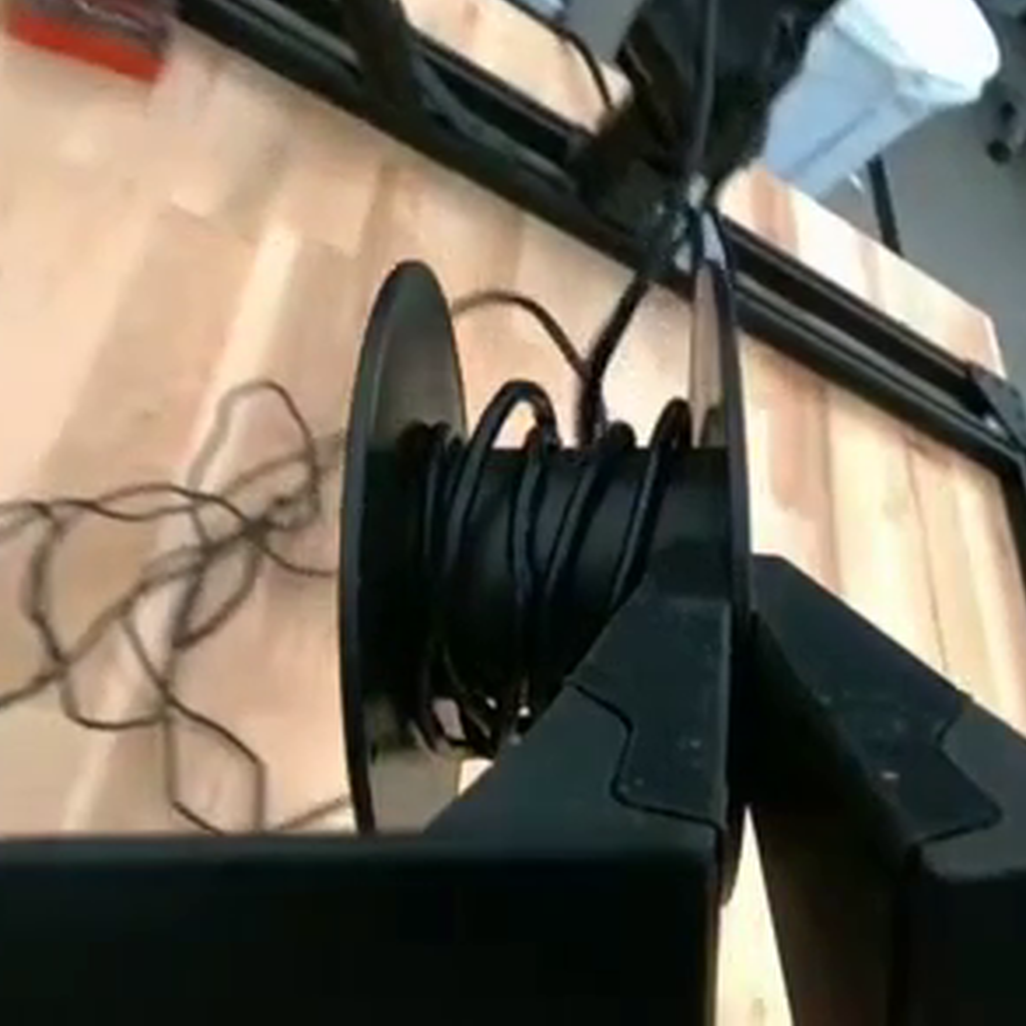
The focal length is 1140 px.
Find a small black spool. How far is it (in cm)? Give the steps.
Location: (498, 537)
Edge pixels: (344, 548), (740, 548)
Size in the image = 740 - 344 = 396 px
True size ≈ 3.8 cm
Distance from the camera = focal length × true size / size in the image = 1140 × 3.8 / 396 = 10.9 cm
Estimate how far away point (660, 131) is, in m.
0.61
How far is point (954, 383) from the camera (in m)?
0.81
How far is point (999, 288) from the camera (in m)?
2.99
